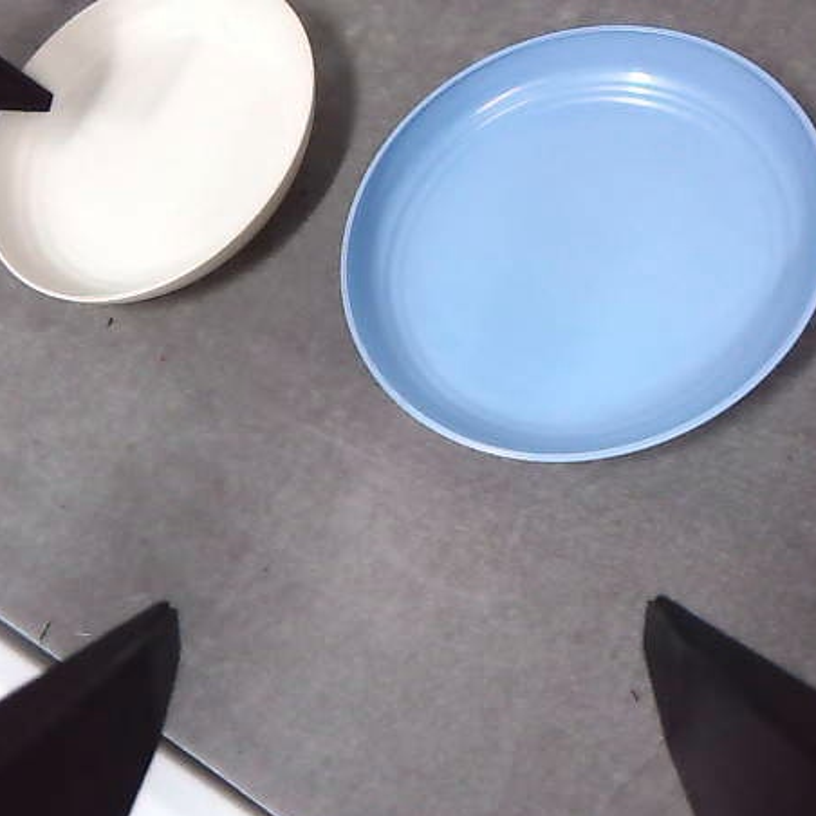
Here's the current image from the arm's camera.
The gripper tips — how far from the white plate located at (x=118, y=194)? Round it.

39 centimetres in a straight line.

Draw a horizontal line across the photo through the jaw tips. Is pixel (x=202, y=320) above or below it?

Pixel (x=202, y=320) appears above the jaw tips in the photo.

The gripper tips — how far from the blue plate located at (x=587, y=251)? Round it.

26 centimetres in a straight line.

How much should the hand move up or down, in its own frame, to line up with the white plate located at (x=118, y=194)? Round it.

You'd move 3 centimetres up.

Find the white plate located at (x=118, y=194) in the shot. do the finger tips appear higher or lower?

In the shot, the finger tips appear lower than the white plate located at (x=118, y=194).

